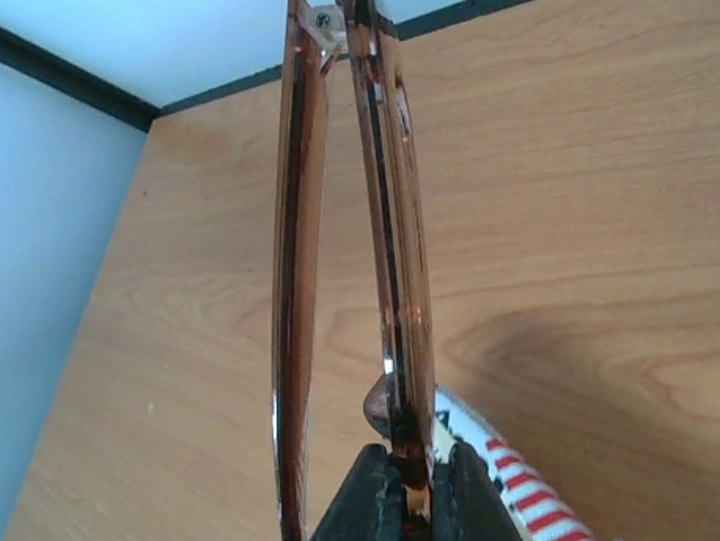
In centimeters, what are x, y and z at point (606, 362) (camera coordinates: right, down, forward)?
(9.8, 3.7, 23.9)

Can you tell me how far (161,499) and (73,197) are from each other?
424mm

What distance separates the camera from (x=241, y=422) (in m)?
0.408

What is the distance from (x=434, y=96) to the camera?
368 mm

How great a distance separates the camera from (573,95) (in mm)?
291

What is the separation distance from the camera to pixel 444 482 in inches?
3.11

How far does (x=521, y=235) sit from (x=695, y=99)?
0.094 meters

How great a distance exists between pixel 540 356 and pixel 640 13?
16.8cm

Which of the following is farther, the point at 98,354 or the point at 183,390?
the point at 98,354

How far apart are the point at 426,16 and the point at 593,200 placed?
0.748 feet

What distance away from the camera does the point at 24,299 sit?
71.0 centimetres

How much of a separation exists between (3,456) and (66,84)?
1.376ft

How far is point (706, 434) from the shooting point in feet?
0.670

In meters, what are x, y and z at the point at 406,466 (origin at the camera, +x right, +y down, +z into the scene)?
(0.007, 0.027, 0.086)

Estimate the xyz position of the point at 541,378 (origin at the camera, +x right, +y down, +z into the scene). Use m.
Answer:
(0.077, 0.046, 0.258)

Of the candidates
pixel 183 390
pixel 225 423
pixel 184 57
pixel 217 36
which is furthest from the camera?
pixel 184 57

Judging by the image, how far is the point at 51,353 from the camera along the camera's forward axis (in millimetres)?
730

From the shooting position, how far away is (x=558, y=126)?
292 mm

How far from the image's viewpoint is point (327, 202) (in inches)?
16.35

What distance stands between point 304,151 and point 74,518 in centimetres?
55.4

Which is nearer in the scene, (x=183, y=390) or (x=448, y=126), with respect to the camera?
(x=448, y=126)

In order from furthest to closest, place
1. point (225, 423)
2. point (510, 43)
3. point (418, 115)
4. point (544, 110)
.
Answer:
1. point (225, 423)
2. point (418, 115)
3. point (510, 43)
4. point (544, 110)

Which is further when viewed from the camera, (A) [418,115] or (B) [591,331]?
(A) [418,115]
